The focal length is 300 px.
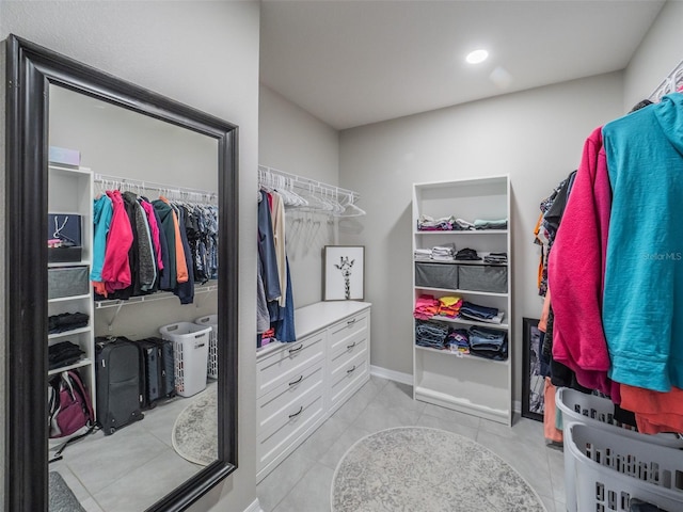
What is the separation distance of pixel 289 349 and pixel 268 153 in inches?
64.8

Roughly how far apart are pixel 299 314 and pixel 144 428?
5.41ft

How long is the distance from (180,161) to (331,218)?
2.24 metres

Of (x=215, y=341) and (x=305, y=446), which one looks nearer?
(x=215, y=341)

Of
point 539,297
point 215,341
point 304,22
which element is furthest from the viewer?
point 539,297

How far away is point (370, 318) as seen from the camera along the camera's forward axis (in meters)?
3.37

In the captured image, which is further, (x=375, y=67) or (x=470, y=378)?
(x=470, y=378)

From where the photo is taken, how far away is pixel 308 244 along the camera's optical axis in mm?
3115

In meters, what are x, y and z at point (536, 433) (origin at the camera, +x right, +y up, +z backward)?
(1.52, -1.39, -2.35)

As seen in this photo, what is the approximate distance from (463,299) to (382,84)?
6.68 ft

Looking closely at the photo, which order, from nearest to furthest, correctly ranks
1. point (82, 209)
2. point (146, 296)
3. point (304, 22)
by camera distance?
point (82, 209) → point (146, 296) → point (304, 22)

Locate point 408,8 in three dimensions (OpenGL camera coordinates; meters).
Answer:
(0.37, 1.39, -1.68)

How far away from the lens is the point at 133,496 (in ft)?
3.71

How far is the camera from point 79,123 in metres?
0.97

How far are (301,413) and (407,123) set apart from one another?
2862mm

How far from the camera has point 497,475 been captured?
1.90 m

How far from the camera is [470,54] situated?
2.09 meters

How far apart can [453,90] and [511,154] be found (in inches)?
29.8

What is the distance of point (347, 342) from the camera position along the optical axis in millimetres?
2779

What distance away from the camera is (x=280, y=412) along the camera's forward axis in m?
2.02

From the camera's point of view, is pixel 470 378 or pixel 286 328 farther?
pixel 470 378

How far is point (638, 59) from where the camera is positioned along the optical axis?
1991 millimetres

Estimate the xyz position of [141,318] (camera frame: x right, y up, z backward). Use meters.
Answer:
(-0.79, -0.25, -1.18)
